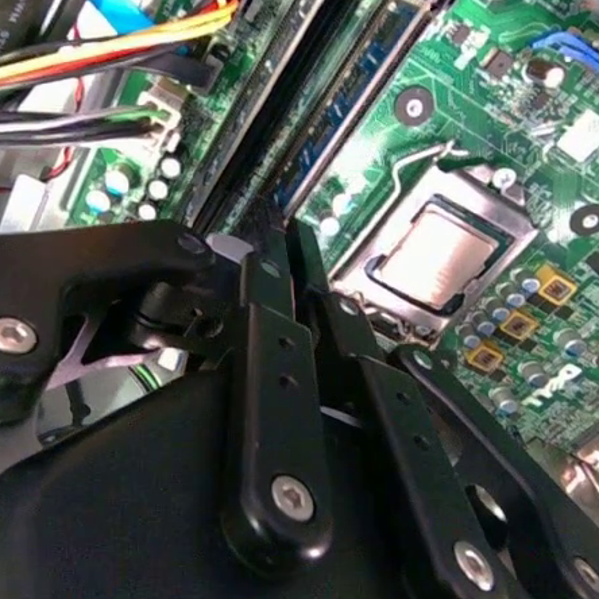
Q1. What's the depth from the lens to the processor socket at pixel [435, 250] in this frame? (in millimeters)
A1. around 183 mm

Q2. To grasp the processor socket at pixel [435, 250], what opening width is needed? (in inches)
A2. around 2.3 in

